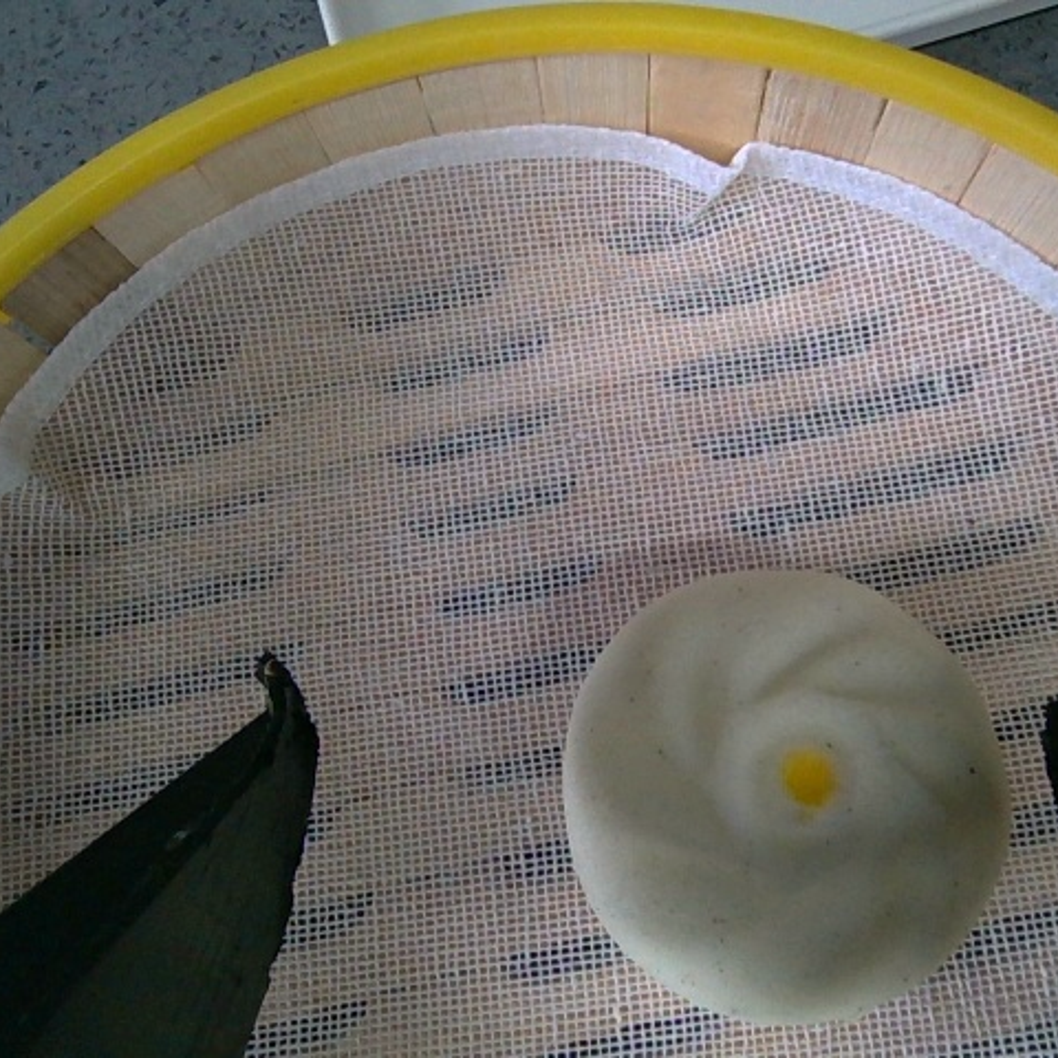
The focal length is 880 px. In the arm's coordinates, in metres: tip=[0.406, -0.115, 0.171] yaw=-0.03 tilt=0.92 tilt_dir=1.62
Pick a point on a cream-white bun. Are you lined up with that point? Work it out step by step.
Cream-white bun: pixel (790, 796)
Where the gripper would land if it went straight down: (669, 728)
Gap right in the picture: about 0.013 m
Gap up in the picture: about -0.008 m
Picture right, in the arm's axes = (cos(yaw), sin(yaw)) = (cos(-0.03), sin(-0.03)) = (1.000, -0.030)
Picture up, in the arm's axes = (-sin(yaw), cos(yaw)) = (0.030, 1.000)
Move = gap right * picture right + gap up * picture up = 0.013 * (1.000, -0.030) + (-0.008) * (0.030, 1.000) = (0.013, -0.008) m
Target = tip + move = (0.406, -0.115) + (0.013, -0.008) = (0.419, -0.123) m
Length of the move = sqrt(0.013^2 + (-0.008)^2) = 0.015 m
Lined up (within 0.02 m)? 0.015 < 0.02, so yes
